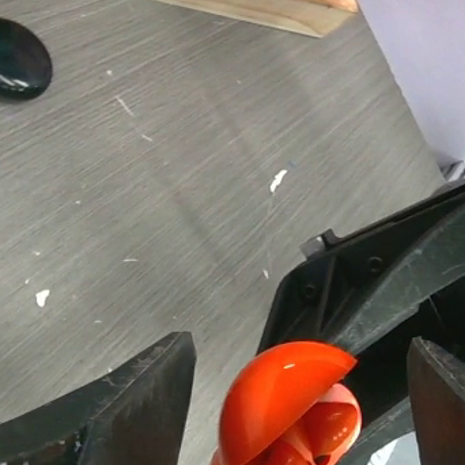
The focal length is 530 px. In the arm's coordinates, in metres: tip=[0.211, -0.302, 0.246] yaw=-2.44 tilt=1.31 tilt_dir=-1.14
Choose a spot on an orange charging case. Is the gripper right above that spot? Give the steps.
Orange charging case: at (288, 423)
Spot straight below the gripper: (298, 344)
Offset right in the picture ~ -0.011 m
Offset up in the picture ~ -0.022 m
Picture right, in the arm's axes = (cos(yaw), sin(yaw)) = (cos(-2.44), sin(-2.44)) = (-0.764, -0.645)
Picture up, in the arm's axes = (-sin(yaw), cos(yaw)) = (0.645, -0.764)
Move = offset right * picture right + offset up * picture up = -0.011 * (-0.764, -0.645) + (-0.022) * (0.645, -0.764) = (-0.006, 0.024) m
New position = tip + move = (0.211, -0.302) + (-0.006, 0.024) = (0.205, -0.278) m
Length of the move = sqrt((-0.006)**2 + 0.024**2) = 0.025 m
Lined up (within 0.02 m)? 0.025 >= 0.02, so no
